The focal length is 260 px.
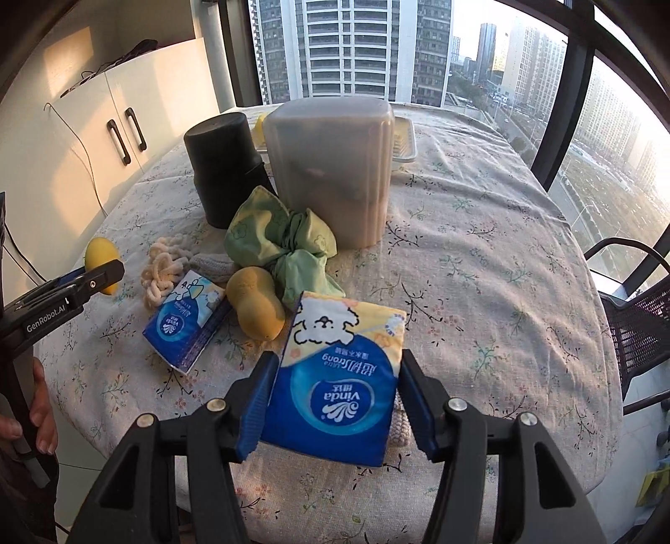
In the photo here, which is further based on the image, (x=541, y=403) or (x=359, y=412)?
(x=541, y=403)

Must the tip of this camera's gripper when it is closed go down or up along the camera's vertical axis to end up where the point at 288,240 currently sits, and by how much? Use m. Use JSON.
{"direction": "up", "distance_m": 0.076}

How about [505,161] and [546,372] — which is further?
[505,161]

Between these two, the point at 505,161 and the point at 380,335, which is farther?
the point at 505,161

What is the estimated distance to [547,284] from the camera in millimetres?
212

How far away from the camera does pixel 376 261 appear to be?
0.232 meters

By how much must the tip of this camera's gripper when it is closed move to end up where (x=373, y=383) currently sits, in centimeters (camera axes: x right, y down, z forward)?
(1.4, 0.1, -3.1)

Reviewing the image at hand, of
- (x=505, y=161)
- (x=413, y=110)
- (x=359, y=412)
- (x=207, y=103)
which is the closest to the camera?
(x=359, y=412)

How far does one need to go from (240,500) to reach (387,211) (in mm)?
297

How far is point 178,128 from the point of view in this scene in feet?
1.719

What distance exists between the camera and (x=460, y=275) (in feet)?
0.722

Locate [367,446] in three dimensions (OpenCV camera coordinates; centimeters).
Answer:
(1.2, 6.0, 8.6)

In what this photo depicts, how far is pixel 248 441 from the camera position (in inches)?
2.75

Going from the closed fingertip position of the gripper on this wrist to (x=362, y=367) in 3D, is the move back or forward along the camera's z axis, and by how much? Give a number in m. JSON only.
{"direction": "back", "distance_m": 0.027}

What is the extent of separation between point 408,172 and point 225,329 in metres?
0.300

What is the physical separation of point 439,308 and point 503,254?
0.113m

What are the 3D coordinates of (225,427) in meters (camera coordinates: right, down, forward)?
(-0.036, 0.044, 0.070)

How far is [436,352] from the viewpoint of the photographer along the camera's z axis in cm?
18.0

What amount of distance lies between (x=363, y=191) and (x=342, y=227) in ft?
0.136

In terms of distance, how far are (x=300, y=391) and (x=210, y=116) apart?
0.907m

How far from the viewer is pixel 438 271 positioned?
8.82 inches

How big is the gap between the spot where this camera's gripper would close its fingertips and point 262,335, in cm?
6.9

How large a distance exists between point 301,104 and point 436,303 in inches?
8.23

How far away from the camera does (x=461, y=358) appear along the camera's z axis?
17.6 cm

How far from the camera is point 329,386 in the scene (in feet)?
0.322

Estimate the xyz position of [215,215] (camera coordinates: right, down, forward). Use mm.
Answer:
(-133, -83, 255)

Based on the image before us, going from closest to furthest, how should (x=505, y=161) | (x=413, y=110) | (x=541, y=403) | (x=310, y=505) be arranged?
(x=310, y=505), (x=541, y=403), (x=505, y=161), (x=413, y=110)
